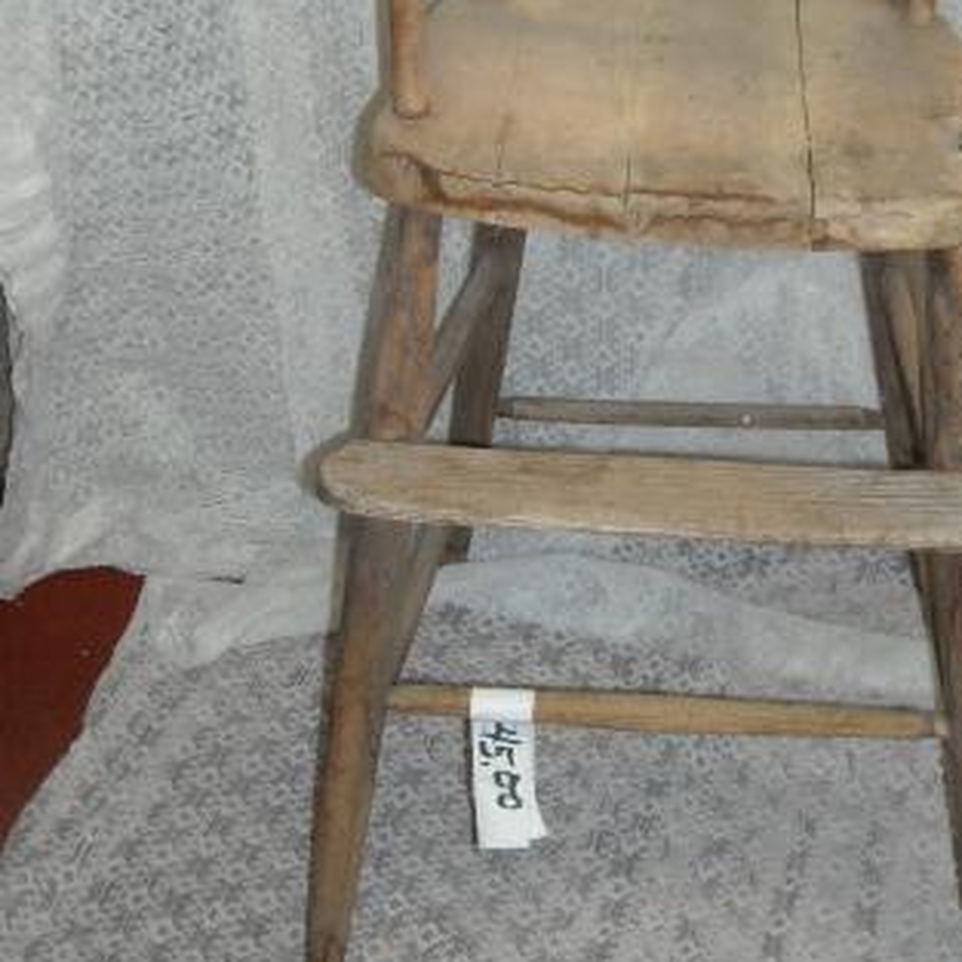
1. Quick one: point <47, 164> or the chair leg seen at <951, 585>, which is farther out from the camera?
point <47, 164>
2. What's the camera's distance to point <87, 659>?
6.3 feet
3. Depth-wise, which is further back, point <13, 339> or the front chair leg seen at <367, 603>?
point <13, 339>
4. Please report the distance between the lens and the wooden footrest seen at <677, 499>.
4.8 feet
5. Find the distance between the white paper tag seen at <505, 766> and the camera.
5.3 feet
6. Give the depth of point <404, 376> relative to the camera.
5.1 feet
